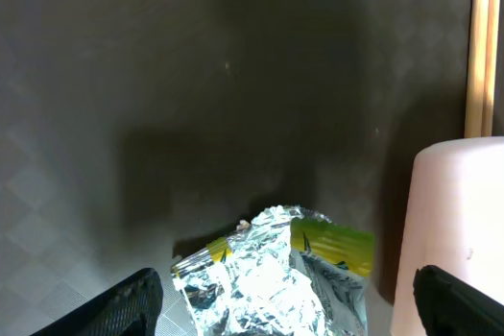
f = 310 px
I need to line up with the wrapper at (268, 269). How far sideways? 0.8 centimetres left
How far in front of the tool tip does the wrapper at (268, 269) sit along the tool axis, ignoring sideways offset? approximately 2.7 centimetres
